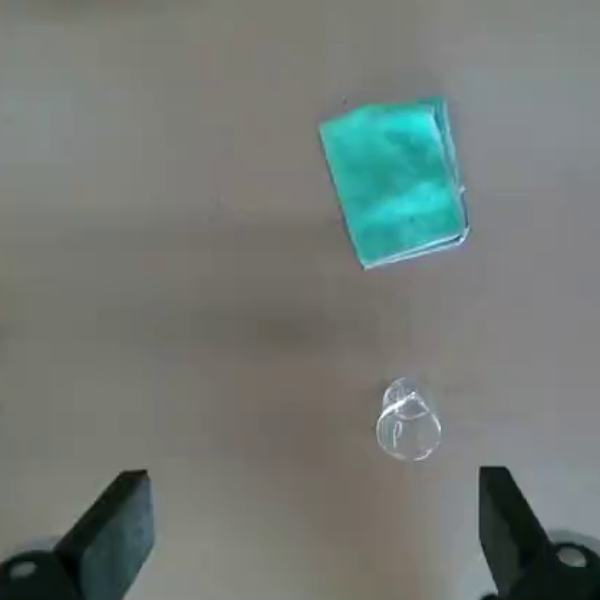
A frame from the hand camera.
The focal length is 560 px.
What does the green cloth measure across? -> 11.5 cm
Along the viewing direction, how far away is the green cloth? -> 51.8 cm
